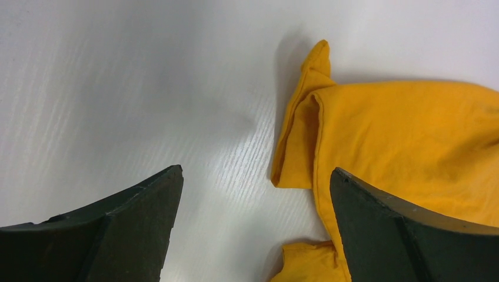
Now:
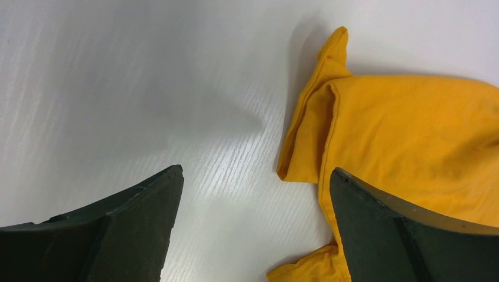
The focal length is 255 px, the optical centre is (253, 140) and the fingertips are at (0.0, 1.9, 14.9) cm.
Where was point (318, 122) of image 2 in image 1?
[307, 130]
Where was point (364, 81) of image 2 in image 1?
[348, 89]
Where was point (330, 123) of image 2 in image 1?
[317, 131]
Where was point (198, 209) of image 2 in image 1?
[196, 210]
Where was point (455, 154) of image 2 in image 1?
[451, 156]
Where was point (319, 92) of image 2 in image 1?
[304, 102]
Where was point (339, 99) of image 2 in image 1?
[323, 108]
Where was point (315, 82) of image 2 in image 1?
[300, 92]
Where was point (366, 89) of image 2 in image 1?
[353, 97]
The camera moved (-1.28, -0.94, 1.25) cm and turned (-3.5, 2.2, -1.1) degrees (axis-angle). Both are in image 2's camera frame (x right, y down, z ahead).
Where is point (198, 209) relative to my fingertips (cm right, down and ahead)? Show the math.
Same point in image 1: (196, 210)
Lens distortion: small
Corrected for the turn = (196, 210) rotated by (3.5, -2.2, 1.1) degrees = (185, 193)
Parallax in y = 193 − 209 = -16 px
Pixels from centre = 193 − 140 = 53 px
Depth = (focal length × move down − pixels from centre × move ahead) ÷ parallax = (255 × (-0.94) − 53 × 1.25) ÷ (-16) = (-239.7 − 66.25) ÷ (-16) = -305.95 ÷ (-16) = 19.1 cm
Right of the camera = (x − centre x) × depth ÷ focal length = (198 − 253) × 19.1 ÷ 255 = -4.1 cm
Down from the camera = (y − centre y) × depth ÷ focal length = (209 − 140) × 19.1 ÷ 255 = 5.2 cm
From the fingertips = (right, down, depth) − fingertips = (-4.1, 5.2, 19.1) − (0.0, 1.9, 14.9) = (-4.1, 3.3, 4.2) cm
Between the fingers? no
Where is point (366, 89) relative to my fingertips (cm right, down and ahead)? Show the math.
Same point in image 1: (353, 97)
Lens distortion: small
Corrected for the turn = (353, 97) rotated by (3.5, -2.2, 1.1) degrees = (344, 83)
Parallax in x = 344 − 366 = -22 px
Pixels from centre = 344 − 253 = 91 px
Depth = (focal length × move right − pixels from centre × move ahead) ÷ parallax = (255 × (-1.28) − 91 × 1.25) ÷ (-22) = (-326.4 − 113.75) ÷ (-22) = -440.15 ÷ (-22) = 20.0 cm
Right of the camera = (x − centre x) × depth ÷ focal length = (366 − 253) × 20.0 ÷ 255 = 8.9 cm
Down from the camera = (y − centre y) × depth ÷ focal length = (89 − 140) × 20.0 ÷ 255 = -4.0 cm
From the fingertips = (right, down, depth) − fingertips = (8.9, -4.0, 20.0) − (0.0, 1.9, 14.9) = (8.9, -5.9, 5.1) cm
Between the fingers? no
